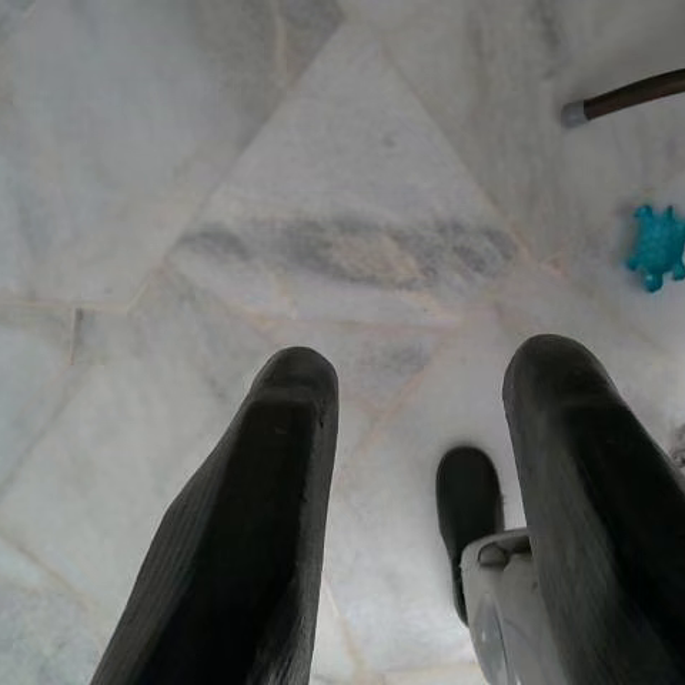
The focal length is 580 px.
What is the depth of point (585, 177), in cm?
62.9
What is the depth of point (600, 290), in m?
0.63
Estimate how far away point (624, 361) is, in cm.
62.7
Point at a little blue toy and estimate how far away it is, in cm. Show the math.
Pixel: (661, 244)
Edges: (657, 290), (670, 205)
Size in the image = √((670 - 657)² + (290 - 205)²) = 86 px
True size ≈ 9.0 cm
Depth = focal length × true size / size in the image = 580 × 9.0 / 86 = 60.7 cm
